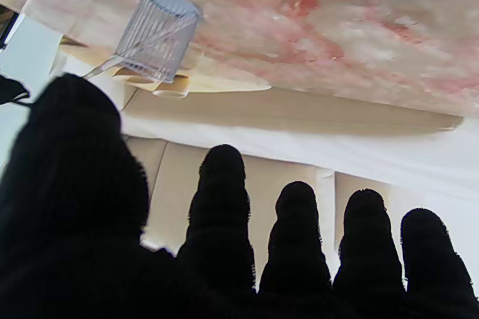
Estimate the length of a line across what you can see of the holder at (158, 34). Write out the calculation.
Real size ≈ 8.0 cm
Edges: (130, 21), (187, 47)
Apparent size = √((187 − 130)² + (47 − 21)²) = 63 px
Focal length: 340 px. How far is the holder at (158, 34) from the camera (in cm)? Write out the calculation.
Distance = focal length × real size ÷ apparent size = 340 × 8.0 ÷ 63 = 43.2 cm
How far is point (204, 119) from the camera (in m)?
0.77
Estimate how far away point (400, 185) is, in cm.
52.3
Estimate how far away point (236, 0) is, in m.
0.39
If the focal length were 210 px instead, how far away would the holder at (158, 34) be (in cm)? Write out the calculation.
Distance = focal length × real size ÷ apparent size = 210 × 8.0 ÷ 63 = 26.7 cm
